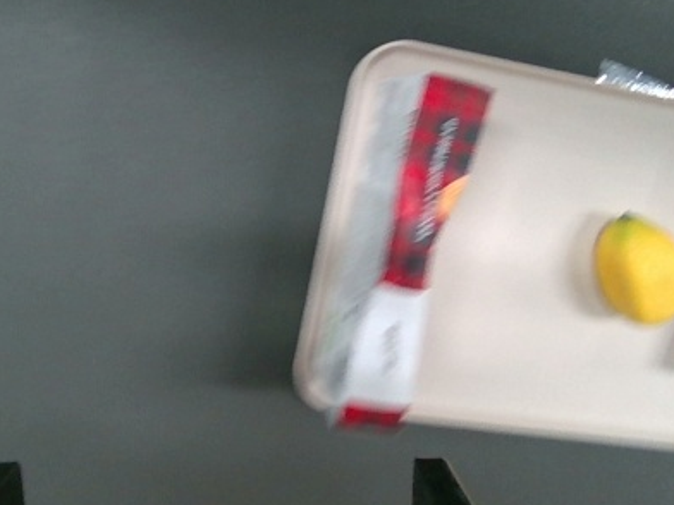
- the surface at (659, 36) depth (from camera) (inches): 20.0
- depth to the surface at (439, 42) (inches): 18.6
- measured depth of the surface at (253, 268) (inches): 18.5
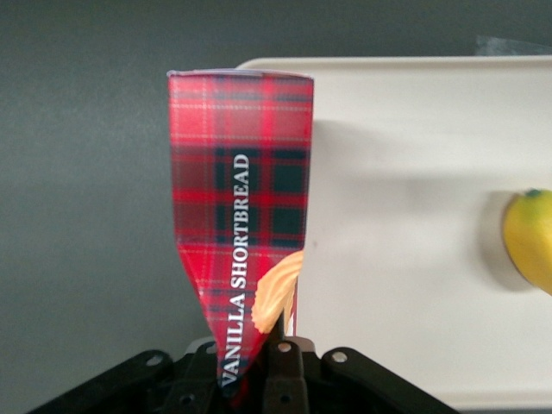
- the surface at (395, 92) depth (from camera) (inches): 9.2
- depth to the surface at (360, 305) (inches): 10.2
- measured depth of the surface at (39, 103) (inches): 9.1
